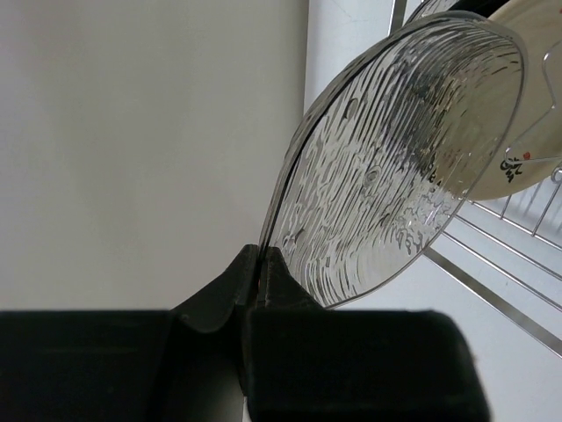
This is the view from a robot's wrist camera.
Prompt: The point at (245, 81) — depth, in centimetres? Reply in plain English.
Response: The point at (245, 81) is at a depth of 53.7 cm.

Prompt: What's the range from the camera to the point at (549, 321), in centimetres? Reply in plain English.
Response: From the lens, the point at (549, 321) is about 33.6 cm away.

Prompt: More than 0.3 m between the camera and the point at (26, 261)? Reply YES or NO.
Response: YES

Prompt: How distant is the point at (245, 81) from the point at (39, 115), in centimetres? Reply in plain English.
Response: The distance of the point at (39, 115) from the point at (245, 81) is about 28.4 cm.

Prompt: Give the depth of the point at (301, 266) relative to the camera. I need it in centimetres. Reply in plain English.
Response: From the lens, the point at (301, 266) is about 17.7 cm away.

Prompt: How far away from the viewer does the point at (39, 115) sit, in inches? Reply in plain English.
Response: The point at (39, 115) is at a depth of 16.6 in.

